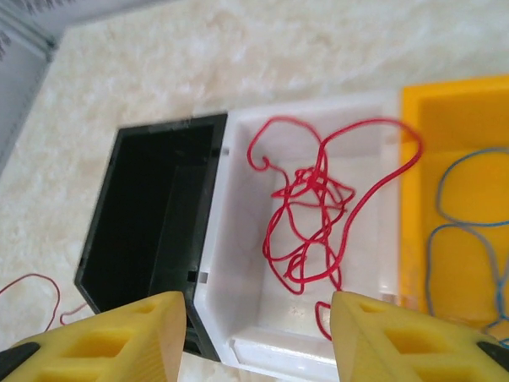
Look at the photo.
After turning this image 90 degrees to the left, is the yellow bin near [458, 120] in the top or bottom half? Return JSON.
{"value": "top"}

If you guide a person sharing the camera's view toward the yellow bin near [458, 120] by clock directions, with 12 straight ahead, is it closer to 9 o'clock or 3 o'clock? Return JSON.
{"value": "3 o'clock"}

